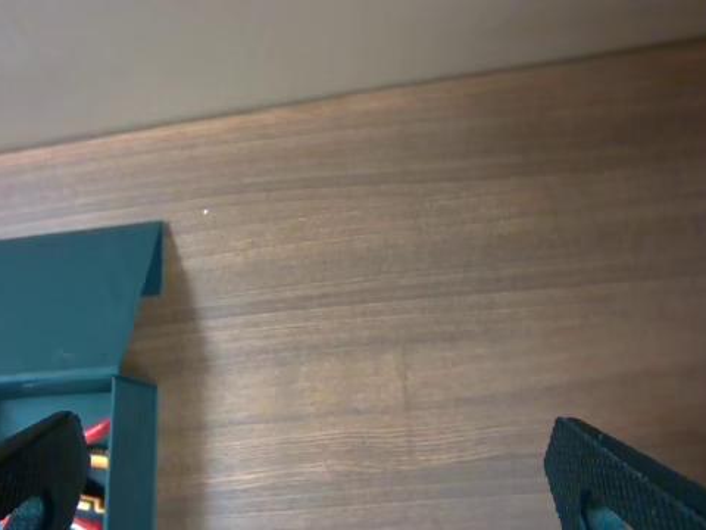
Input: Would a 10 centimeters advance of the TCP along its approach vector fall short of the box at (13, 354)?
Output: yes
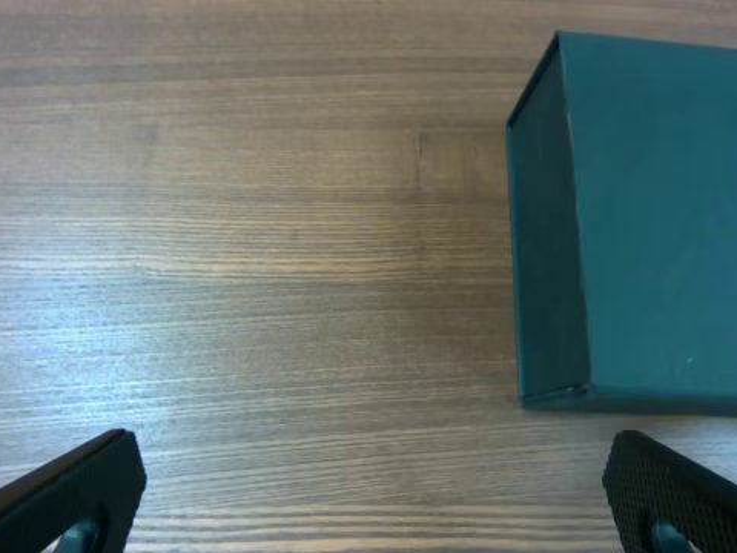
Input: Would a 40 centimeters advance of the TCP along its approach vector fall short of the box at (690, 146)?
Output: no
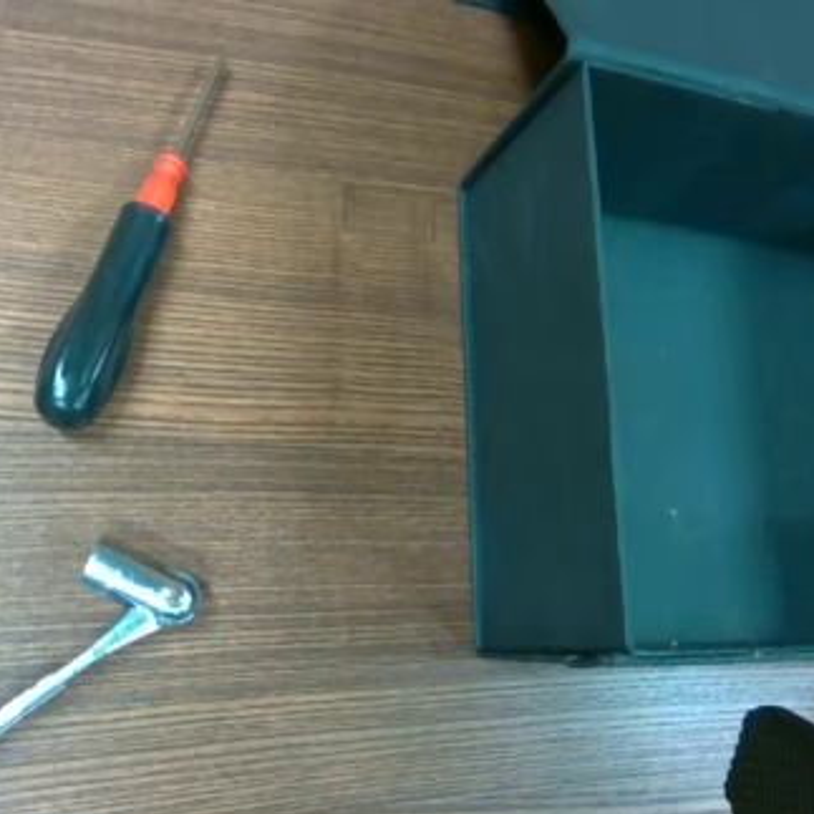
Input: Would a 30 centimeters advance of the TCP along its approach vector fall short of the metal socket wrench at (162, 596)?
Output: no
